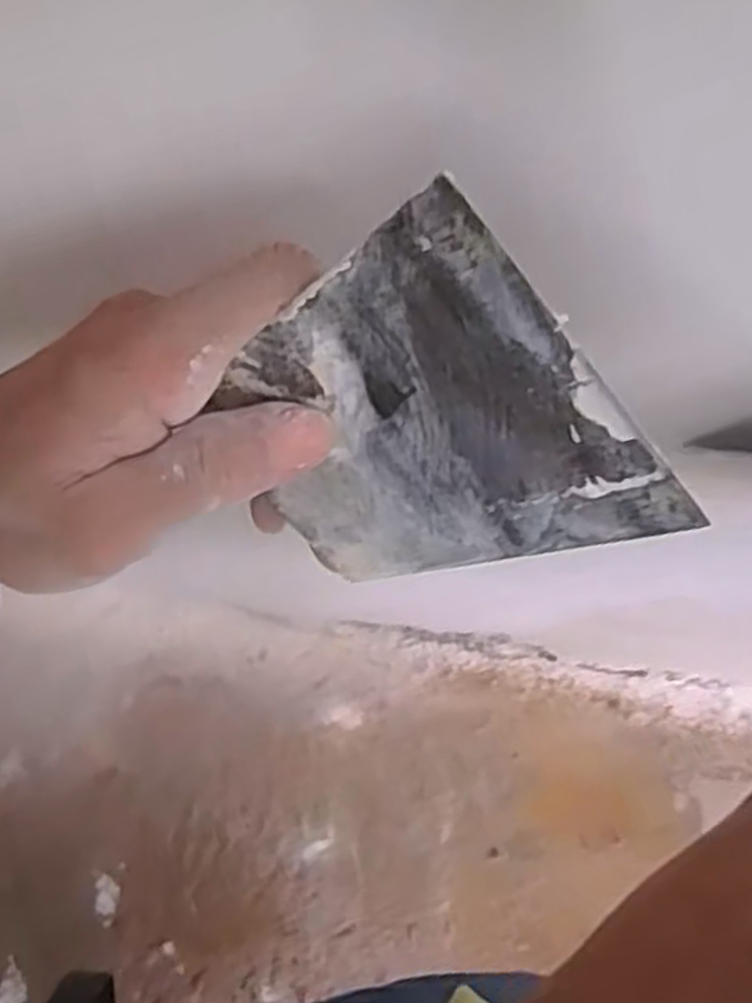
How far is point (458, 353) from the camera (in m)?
0.221
